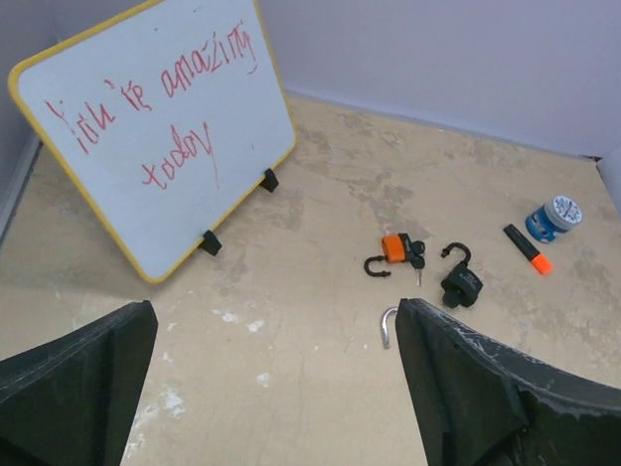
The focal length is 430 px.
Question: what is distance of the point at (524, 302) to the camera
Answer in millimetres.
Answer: 721 millimetres.

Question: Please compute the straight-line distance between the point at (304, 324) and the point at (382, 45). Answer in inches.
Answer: 19.9 inches.

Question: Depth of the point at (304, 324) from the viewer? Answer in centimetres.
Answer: 58.4 centimetres.

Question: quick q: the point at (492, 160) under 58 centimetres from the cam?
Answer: No.

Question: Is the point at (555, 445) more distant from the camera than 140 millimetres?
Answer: No.

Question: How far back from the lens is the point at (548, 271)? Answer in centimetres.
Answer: 75.8 centimetres.

